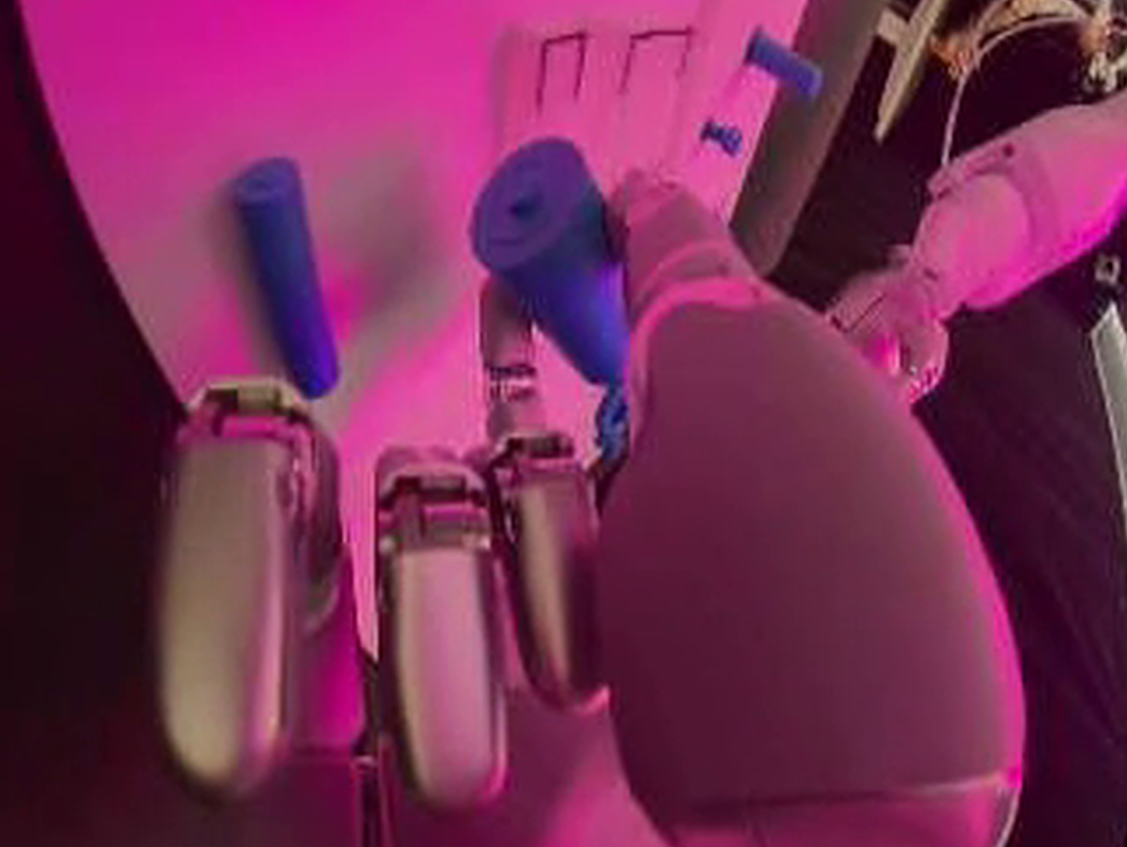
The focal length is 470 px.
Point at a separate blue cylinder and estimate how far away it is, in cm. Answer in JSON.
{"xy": [264, 194], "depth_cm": 7.3}
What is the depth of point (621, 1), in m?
0.14
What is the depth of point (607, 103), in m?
0.15
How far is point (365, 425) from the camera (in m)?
0.15
